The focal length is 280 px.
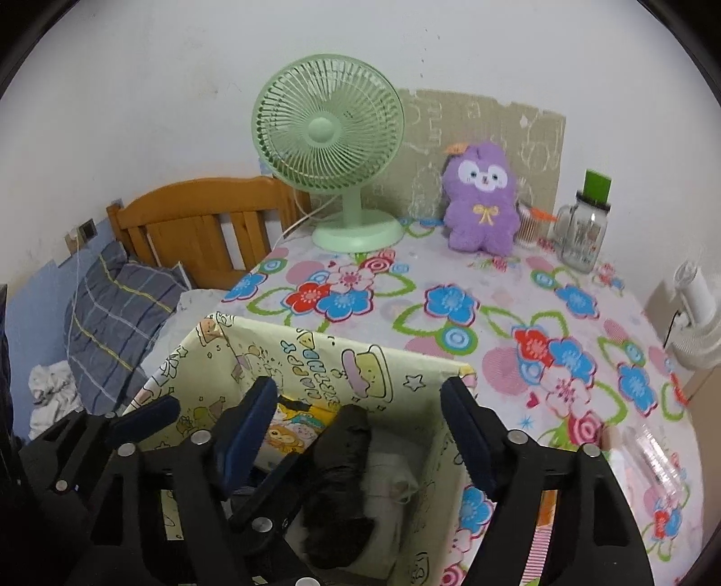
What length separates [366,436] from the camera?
0.156m

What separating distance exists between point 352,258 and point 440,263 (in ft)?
0.470

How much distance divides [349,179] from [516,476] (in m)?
0.394

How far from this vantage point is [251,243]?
2.313 feet

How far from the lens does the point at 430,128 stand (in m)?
0.451

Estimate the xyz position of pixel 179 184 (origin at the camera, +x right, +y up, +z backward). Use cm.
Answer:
(-52.1, 36.3, -62.7)

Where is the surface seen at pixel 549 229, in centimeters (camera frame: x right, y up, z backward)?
(40.7, 16.9, -47.0)

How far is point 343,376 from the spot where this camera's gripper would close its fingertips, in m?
0.052

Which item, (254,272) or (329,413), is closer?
(329,413)

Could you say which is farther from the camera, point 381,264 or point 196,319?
point 196,319

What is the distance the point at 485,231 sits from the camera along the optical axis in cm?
41.4

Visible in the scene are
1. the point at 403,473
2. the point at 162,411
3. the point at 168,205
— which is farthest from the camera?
the point at 168,205

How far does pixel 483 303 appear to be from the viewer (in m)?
0.341

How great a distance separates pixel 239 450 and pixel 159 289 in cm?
86.7

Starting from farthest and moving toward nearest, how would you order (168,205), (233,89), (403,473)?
(168,205), (233,89), (403,473)

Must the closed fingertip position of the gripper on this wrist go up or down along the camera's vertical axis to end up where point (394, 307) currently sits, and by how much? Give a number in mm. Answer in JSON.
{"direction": "up", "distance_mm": 39}

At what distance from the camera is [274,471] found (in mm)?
94

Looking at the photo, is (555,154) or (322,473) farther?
(555,154)

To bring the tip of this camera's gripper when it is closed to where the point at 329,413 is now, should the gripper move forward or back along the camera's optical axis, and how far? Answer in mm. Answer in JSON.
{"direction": "forward", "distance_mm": 77}

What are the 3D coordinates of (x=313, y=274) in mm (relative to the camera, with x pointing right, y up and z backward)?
(-68, 52, -417)

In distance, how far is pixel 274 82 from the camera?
0.883 feet

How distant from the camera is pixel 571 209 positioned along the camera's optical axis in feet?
1.196

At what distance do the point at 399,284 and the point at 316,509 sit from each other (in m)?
0.315

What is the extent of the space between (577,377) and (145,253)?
1318mm

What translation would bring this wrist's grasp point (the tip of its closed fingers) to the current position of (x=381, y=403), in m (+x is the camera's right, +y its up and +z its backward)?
(0.015, -0.028, -0.052)

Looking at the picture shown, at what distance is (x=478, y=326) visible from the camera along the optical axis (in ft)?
1.010

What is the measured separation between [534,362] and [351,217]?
0.382m
